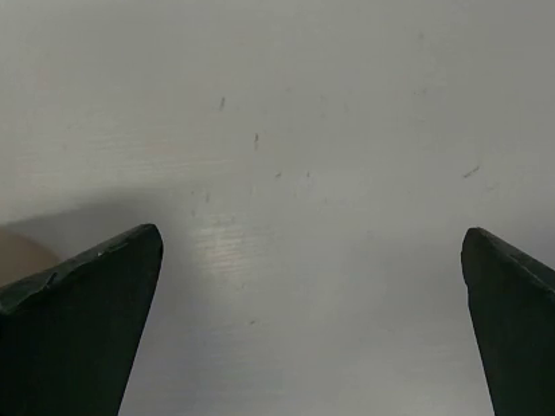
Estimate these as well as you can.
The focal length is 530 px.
(1) What's the range from the camera to the surface at [448, 128]? (Unit: cm)
Solution: approximately 35.1 cm
(2) The surface at [363, 138]: more than 15 cm from the lens or not? Reply YES or NO.
Solution: YES
(3) At what distance from the camera does the surface at [429, 138] appear? (Unit: cm)
Solution: approximately 35.2 cm
(4) Range to the surface at [395, 222]? (Unit: cm)
Solution: approximately 35.1 cm
(5) Please report the distance between the lens and the surface at [47, 290]. (Unit: cm)
Solution: approximately 10.1 cm
(6) Can you tell how far the surface at [101, 104] is from the camera? (Unit: cm)
Solution: approximately 38.5 cm
(7) Report the depth value at the surface at [382, 197]. (Unit: cm)
Solution: approximately 35.3 cm
